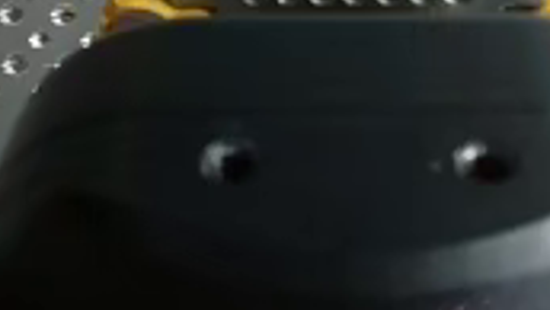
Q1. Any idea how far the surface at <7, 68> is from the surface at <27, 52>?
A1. 11mm

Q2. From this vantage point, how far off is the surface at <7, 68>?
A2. 381mm

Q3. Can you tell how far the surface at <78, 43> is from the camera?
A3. 376mm

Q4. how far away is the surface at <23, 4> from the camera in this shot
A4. 371mm

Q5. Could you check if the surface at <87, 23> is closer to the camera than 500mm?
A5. yes

